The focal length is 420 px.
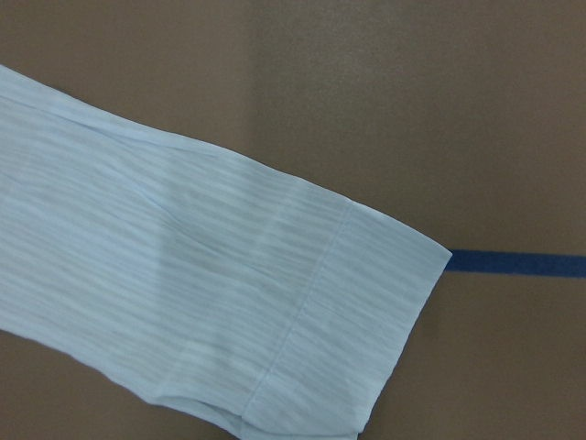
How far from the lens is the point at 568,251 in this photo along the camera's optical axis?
19.1 centimetres

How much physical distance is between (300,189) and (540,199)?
110 millimetres

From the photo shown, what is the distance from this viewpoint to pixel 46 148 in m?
0.207

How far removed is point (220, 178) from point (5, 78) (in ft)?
0.395

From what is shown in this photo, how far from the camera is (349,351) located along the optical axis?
0.638 ft

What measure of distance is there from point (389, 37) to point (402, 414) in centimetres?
17.5

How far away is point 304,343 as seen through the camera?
19.6cm

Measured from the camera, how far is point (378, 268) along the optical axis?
195 millimetres

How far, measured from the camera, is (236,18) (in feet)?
0.672

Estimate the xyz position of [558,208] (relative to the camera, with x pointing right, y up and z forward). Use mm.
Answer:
(121, 5, 192)

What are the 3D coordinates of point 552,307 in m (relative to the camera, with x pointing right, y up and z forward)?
(0.117, -0.040, 0.191)

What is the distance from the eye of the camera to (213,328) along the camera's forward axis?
19.8 cm

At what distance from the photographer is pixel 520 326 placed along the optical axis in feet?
0.627

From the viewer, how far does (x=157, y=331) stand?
0.655 feet

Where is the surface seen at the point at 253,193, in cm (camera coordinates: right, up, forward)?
(-1.9, 1.2, 20.0)

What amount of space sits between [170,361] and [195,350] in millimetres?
13

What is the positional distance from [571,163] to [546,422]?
11.7cm

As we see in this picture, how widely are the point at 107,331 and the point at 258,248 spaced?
82 mm
